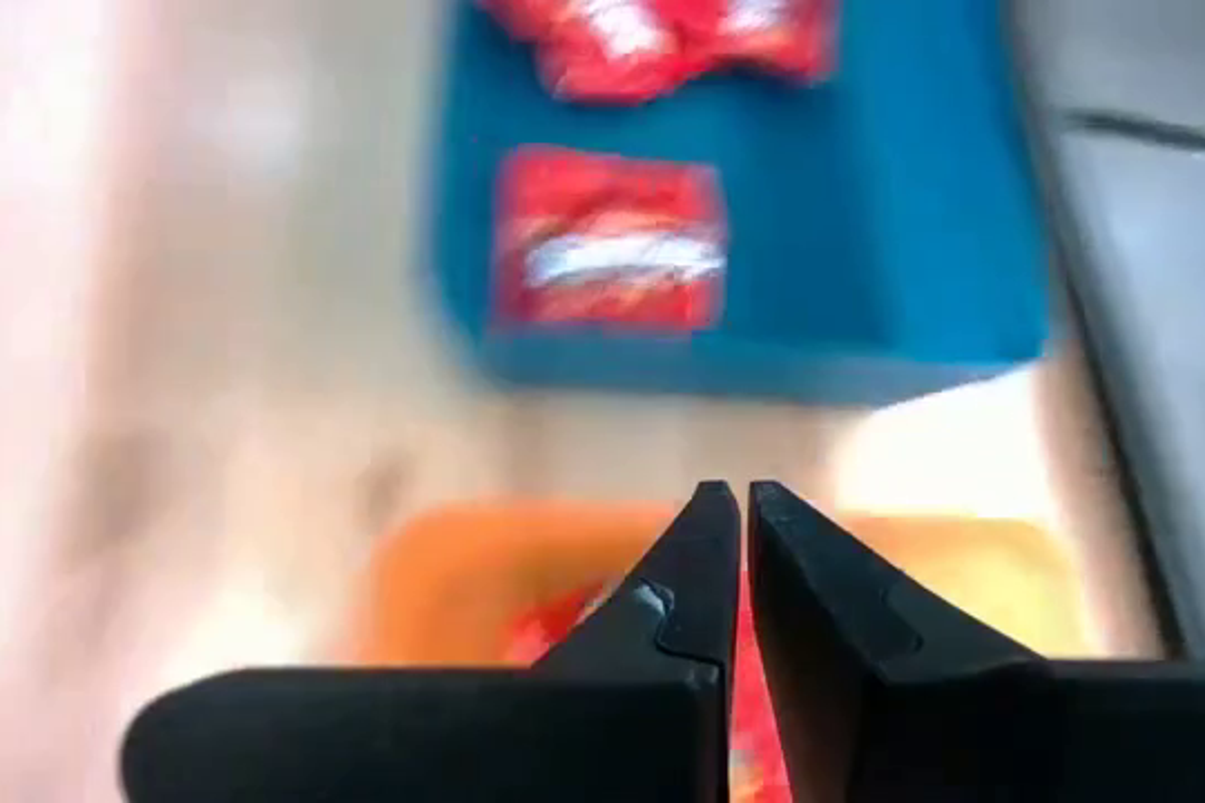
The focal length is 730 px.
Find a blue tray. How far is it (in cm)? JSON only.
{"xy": [887, 304], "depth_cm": 28.9}
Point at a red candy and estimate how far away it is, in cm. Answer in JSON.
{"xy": [610, 237], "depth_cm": 24.5}
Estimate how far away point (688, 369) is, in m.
0.21
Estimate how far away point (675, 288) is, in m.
0.24
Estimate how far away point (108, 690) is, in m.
0.18
